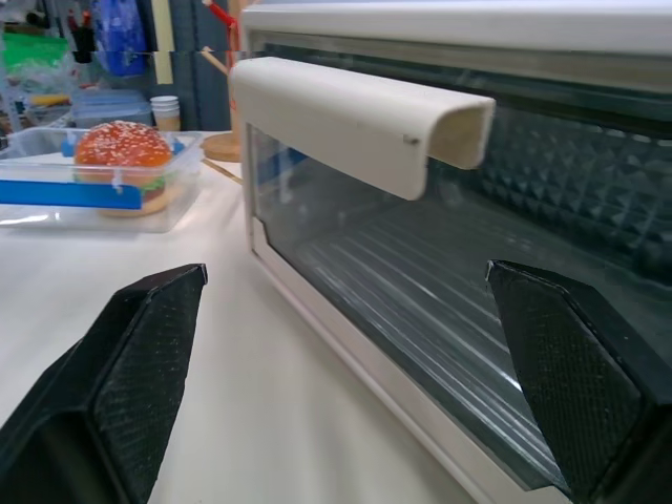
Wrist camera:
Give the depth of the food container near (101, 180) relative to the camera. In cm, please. about 38.2 cm
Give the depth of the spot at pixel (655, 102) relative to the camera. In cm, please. about 9.8 cm
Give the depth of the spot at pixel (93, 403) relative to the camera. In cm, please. about 5.6 cm
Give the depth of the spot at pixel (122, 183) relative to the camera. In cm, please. about 38.5 cm
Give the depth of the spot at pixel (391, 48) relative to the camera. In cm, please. about 15.2 cm
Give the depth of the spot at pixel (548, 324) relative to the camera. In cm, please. about 7.5 cm
